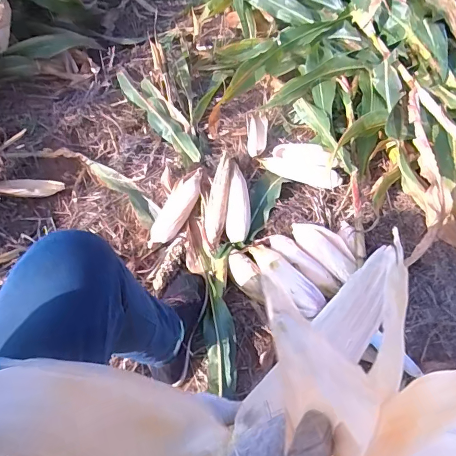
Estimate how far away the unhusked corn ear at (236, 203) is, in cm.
109.4
